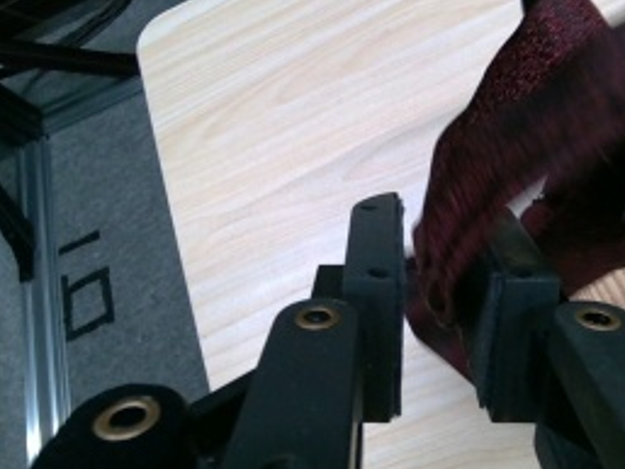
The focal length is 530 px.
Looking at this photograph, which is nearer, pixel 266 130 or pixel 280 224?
pixel 280 224

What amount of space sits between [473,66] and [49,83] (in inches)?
52.06

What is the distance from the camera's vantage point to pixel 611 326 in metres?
0.07

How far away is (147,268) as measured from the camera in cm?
109.3

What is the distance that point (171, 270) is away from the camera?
3.505 ft

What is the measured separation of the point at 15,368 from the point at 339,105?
1.06 m

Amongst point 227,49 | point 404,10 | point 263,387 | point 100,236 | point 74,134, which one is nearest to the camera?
point 263,387

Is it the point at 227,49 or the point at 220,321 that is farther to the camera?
the point at 227,49

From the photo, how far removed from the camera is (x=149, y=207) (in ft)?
3.74

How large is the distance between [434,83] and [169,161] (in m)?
0.17

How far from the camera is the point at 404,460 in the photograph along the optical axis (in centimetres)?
23.1

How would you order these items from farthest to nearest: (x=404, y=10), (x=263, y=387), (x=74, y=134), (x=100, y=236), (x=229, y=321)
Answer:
1. (x=74, y=134)
2. (x=100, y=236)
3. (x=404, y=10)
4. (x=229, y=321)
5. (x=263, y=387)

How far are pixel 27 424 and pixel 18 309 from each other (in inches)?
9.28

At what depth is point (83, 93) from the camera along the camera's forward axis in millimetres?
1320

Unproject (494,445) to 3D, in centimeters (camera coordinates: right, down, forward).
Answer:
(7.9, 9.2, 21.9)

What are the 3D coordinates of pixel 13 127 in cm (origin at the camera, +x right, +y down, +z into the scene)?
(-65.9, -23.9, 128.8)

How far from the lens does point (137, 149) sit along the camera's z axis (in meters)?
1.20

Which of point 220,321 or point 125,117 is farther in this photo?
point 125,117

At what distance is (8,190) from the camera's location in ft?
4.25

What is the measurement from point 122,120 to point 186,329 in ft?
1.72

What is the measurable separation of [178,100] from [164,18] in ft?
0.24

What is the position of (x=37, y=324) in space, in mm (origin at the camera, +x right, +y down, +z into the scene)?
(-542, 181, 1143)

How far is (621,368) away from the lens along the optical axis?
0.06 m
